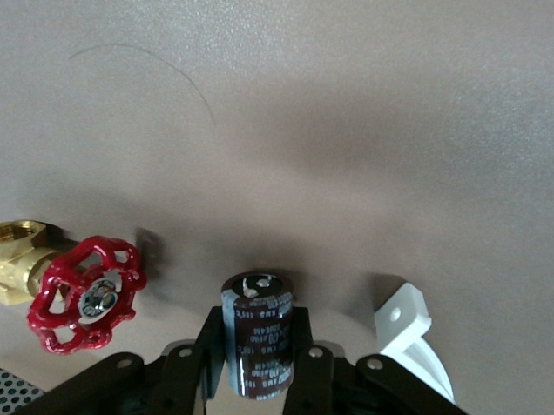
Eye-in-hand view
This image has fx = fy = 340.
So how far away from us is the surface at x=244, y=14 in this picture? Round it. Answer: 12 centimetres
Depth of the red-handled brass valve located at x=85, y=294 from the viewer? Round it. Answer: 13 centimetres
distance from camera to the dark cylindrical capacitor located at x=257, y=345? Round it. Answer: 13 centimetres
